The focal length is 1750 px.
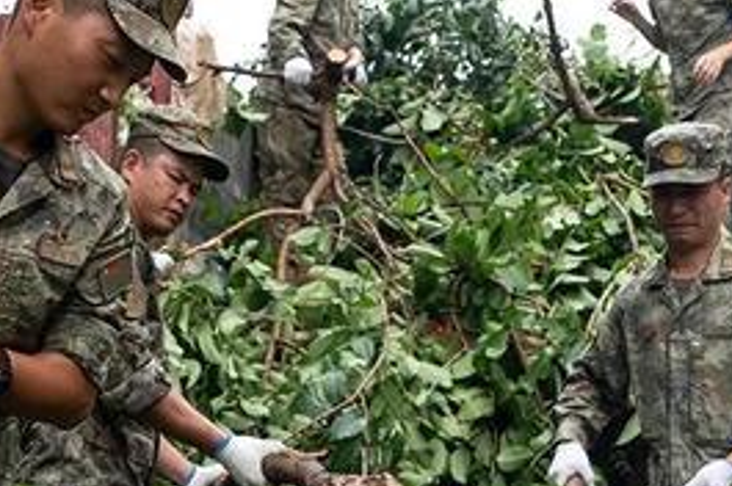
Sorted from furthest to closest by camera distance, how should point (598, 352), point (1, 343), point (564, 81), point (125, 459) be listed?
point (564, 81) > point (598, 352) > point (125, 459) > point (1, 343)

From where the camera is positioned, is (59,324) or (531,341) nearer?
(59,324)

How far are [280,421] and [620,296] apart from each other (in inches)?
39.5

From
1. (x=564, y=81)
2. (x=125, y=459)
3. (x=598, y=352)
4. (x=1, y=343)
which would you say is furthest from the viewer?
(x=564, y=81)

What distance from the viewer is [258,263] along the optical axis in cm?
580

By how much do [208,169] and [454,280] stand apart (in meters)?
1.24

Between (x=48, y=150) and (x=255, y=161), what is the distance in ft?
14.9

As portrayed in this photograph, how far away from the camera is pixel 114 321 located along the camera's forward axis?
2905 millimetres

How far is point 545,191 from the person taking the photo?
6.25m

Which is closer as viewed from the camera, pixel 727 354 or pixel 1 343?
pixel 1 343

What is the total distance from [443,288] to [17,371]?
3.11m

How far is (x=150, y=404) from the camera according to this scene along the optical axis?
381 cm

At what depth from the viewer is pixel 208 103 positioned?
7714mm

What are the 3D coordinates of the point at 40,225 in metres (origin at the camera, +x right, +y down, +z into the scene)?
(-0.52, -0.03, 2.77)

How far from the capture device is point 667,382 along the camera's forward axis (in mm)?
4709

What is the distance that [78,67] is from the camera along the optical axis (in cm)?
268

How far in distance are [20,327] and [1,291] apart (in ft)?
0.26

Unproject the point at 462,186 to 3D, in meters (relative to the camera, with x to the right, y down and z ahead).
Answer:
(0.36, -0.21, 6.51)

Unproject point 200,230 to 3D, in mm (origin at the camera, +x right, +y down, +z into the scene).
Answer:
(-627, -47, 6618)

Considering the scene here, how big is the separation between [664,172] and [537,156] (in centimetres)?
202

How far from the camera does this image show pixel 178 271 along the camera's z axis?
222 inches

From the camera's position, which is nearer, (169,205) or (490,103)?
(169,205)

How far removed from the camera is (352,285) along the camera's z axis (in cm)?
542
